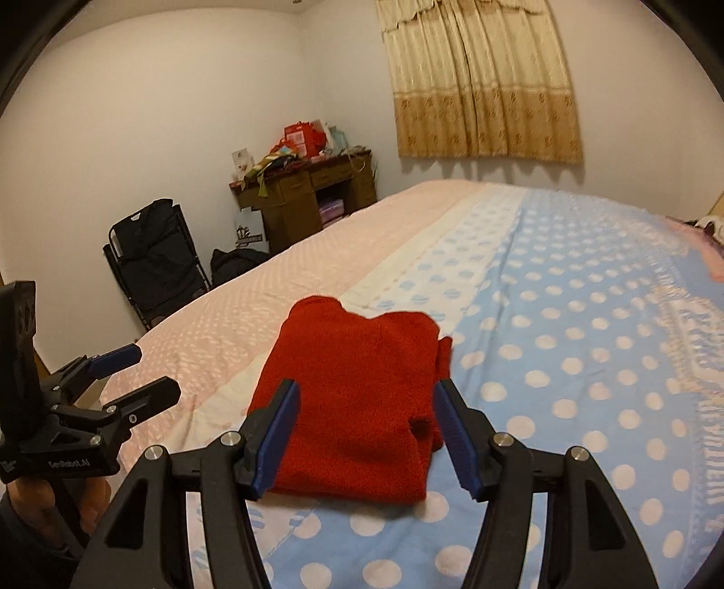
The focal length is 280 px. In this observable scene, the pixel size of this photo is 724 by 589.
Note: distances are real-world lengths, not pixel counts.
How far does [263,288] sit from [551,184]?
2.159 meters

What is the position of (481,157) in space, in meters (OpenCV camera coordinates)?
(0.930, -1.224, 1.828)

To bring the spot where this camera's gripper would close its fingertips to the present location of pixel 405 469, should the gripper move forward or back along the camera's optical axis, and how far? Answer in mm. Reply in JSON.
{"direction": "forward", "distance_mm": 60}

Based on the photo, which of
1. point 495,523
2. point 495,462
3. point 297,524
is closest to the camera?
point 495,523

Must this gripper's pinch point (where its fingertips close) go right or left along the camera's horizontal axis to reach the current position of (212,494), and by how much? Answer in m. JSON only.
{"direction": "left", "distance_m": 0.042}

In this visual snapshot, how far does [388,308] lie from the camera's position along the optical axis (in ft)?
1.479

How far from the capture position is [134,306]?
4.374 feet

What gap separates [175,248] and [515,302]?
1.843m

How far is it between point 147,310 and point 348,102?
2447 millimetres

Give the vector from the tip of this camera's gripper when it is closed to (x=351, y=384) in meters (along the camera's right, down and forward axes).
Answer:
(-0.013, 0.029, 0.114)

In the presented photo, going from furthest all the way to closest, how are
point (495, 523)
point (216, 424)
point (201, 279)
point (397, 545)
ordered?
point (201, 279) > point (216, 424) > point (397, 545) > point (495, 523)

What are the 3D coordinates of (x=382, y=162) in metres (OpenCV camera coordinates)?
(0.169, -1.388, 2.330)

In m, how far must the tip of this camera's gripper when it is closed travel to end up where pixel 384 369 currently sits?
0.126

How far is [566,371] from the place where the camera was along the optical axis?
270mm

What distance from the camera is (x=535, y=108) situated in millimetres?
1297

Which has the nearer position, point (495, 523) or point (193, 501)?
point (495, 523)

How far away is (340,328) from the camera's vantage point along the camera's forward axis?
0.296 meters

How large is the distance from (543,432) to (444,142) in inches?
88.19

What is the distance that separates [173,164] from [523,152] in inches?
99.20

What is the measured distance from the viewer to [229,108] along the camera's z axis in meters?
1.587

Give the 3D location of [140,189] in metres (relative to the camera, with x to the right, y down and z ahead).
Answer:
(-1.492, -0.813, 1.266)

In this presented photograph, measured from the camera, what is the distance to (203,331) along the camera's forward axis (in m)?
0.462

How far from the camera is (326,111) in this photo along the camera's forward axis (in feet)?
7.442

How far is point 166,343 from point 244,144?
2.060 meters

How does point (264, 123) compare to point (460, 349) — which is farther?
point (264, 123)

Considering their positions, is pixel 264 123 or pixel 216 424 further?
pixel 264 123

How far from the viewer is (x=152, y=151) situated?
4.062 feet
